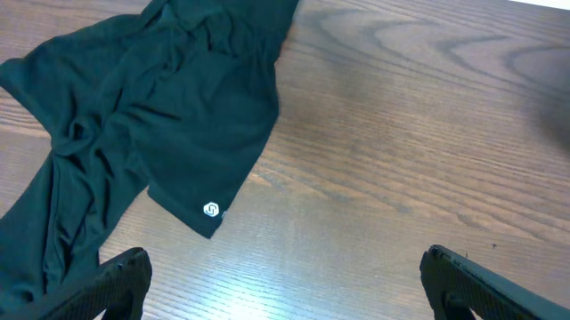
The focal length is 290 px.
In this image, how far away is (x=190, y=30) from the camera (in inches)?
15.56

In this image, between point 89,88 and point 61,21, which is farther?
point 61,21

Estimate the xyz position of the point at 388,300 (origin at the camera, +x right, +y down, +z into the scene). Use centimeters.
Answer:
(12.2, 16.9, 34.6)

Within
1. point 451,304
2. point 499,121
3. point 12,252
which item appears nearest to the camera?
point 451,304

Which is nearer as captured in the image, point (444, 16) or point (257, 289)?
point (257, 289)

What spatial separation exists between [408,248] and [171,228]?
0.977 ft

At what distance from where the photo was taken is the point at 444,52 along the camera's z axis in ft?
1.368

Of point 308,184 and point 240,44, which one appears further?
point 240,44

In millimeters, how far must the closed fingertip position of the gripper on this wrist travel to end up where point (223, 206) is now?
280

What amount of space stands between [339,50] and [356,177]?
186 millimetres

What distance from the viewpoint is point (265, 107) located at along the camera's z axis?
0.388m

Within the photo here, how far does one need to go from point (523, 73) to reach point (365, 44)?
0.229 m

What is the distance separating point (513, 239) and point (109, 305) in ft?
1.452

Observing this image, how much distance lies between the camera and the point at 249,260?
35.5 centimetres

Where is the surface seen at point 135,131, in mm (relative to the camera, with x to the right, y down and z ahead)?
(-192, -37, 364)

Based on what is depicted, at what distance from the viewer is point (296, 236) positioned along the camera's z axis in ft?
1.186

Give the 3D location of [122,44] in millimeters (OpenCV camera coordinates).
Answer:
(-233, -165, 405)

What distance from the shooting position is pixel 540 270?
35.3cm

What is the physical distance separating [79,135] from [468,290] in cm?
43.6

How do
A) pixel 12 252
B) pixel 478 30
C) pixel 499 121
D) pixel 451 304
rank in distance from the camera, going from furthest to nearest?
pixel 478 30 → pixel 499 121 → pixel 12 252 → pixel 451 304

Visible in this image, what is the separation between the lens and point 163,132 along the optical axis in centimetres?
37.2

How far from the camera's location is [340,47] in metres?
0.418

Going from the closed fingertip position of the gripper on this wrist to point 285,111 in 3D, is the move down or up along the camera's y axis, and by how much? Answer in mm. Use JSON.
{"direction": "up", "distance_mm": 101}

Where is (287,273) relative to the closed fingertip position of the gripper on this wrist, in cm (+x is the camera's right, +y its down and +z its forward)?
(0.1, 10.4, 25.7)

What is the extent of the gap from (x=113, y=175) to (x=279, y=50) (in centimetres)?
27.6

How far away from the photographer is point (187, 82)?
15.31 inches

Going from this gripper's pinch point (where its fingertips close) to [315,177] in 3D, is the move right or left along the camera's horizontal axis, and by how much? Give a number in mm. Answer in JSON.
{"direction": "right", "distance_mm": 38}
